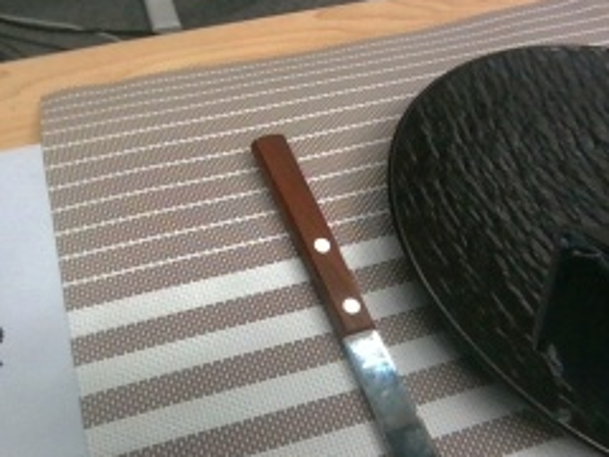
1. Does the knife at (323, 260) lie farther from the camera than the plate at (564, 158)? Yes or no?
no
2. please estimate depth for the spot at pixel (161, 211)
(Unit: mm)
230 mm
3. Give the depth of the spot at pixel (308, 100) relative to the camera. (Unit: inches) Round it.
11 in
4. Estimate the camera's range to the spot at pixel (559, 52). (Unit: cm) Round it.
29 cm
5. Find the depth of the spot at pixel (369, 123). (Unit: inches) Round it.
11 in
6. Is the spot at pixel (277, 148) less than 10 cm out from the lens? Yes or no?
no
